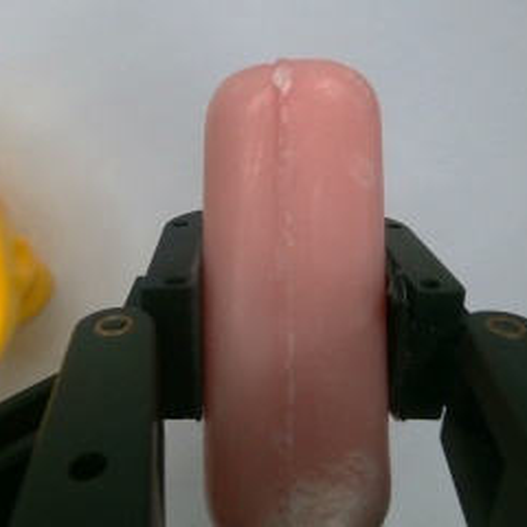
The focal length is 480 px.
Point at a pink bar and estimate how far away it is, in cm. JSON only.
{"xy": [295, 383], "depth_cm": 7.6}
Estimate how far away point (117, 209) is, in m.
0.21
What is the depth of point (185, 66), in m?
0.23
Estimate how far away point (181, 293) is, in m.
0.08
